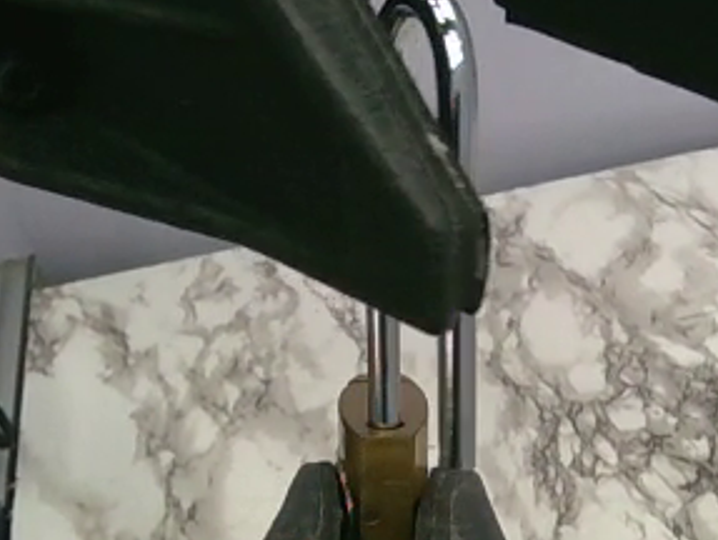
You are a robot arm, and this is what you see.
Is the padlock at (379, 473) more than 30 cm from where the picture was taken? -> No.
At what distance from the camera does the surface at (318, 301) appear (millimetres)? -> About 713 mm.
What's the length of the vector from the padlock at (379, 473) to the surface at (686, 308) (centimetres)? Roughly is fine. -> About 57 cm.
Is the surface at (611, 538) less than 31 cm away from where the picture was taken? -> No.
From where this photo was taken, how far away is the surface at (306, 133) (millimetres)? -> About 99 mm.
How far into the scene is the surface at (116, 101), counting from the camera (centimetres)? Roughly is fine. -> About 13 cm.
